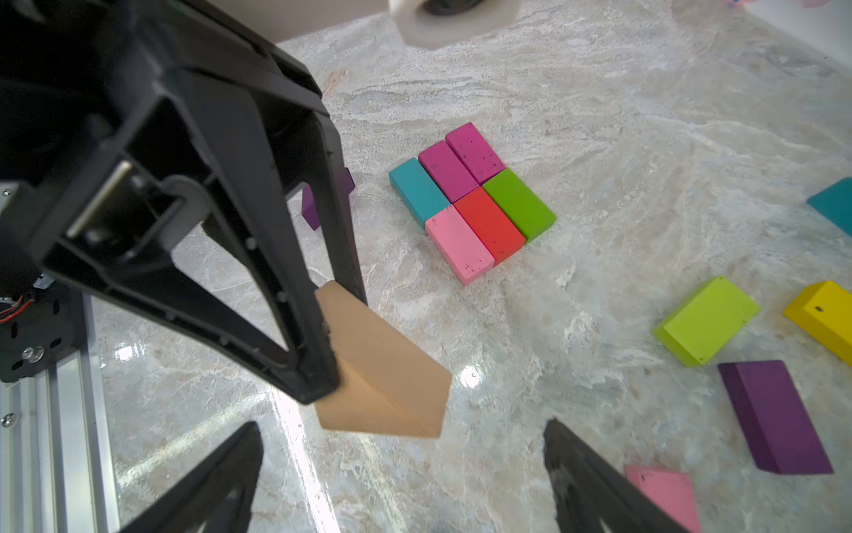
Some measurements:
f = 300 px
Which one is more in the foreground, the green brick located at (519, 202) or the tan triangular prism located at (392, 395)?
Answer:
tan triangular prism
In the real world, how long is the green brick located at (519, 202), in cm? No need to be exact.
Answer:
6
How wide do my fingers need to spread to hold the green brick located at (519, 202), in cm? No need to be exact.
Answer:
3
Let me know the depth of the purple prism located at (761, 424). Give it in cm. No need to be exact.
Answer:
18
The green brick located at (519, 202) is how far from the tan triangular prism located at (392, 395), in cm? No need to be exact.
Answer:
21
